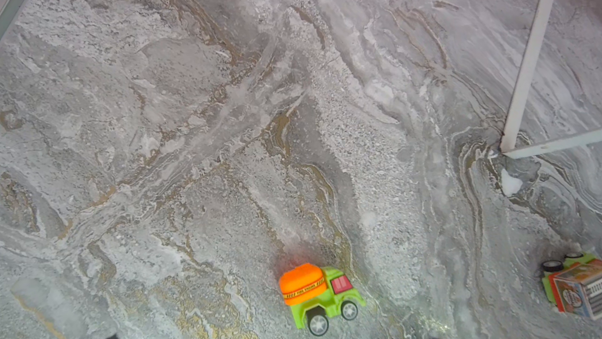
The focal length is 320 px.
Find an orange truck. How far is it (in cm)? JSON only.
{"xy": [318, 291], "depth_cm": 20.2}
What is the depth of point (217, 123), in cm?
22.6
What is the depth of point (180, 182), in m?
0.219
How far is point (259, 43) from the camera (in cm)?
23.6
